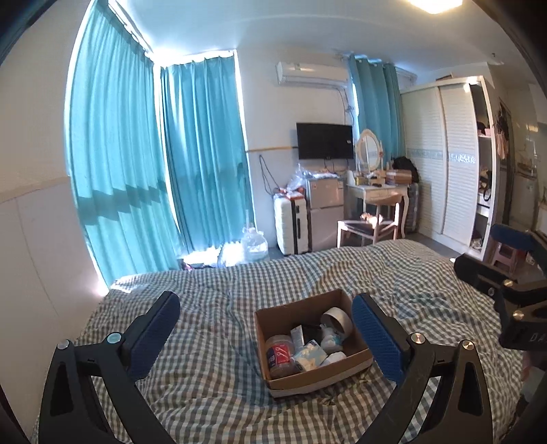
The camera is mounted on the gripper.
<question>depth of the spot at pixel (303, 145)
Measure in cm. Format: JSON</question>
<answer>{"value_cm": 218.3}</answer>
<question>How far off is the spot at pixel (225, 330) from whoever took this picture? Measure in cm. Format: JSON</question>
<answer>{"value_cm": 51.2}</answer>
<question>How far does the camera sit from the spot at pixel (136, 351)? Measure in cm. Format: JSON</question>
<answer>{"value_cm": 6.1}</answer>
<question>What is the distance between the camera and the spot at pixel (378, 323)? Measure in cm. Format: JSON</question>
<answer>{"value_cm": 7.8}</answer>
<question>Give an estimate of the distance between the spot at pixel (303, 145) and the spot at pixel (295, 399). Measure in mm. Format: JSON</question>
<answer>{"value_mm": 2312}</answer>
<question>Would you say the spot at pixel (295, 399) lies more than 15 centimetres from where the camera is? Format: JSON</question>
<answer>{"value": true}</answer>
